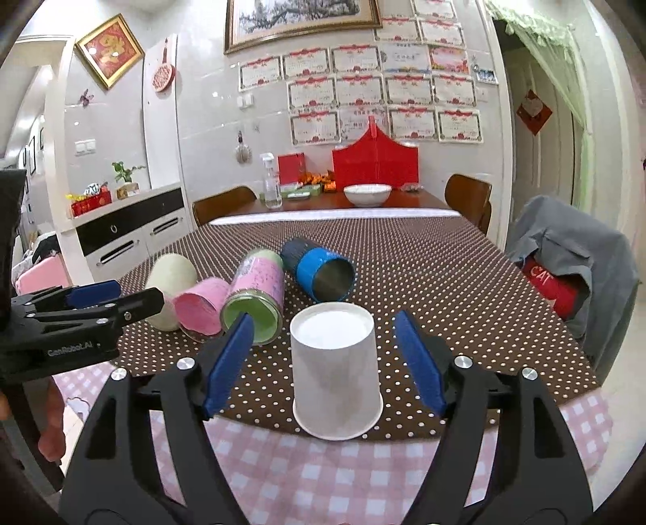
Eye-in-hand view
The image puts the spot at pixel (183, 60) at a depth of 118.1 cm.
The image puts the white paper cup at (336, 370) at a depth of 13.3 cm.
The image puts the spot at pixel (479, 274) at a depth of 35.1 cm.
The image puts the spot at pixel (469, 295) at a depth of 30.5 cm.
